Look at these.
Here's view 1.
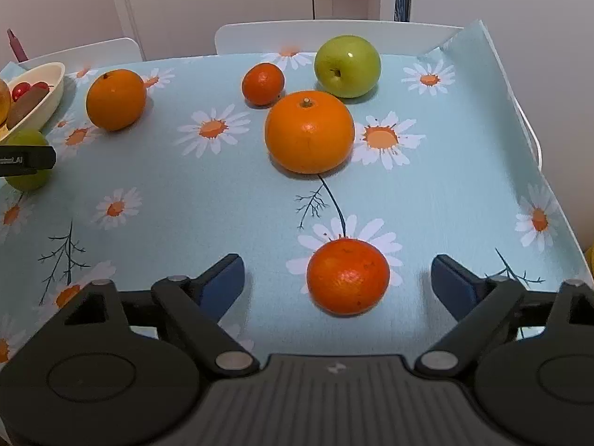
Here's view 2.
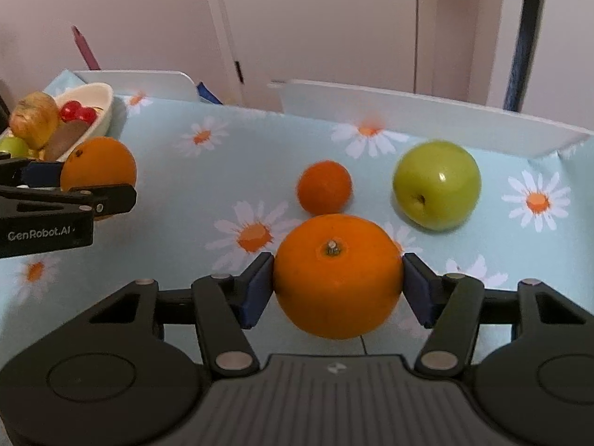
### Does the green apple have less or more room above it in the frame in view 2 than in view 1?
More.

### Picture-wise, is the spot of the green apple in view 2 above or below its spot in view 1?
Below.

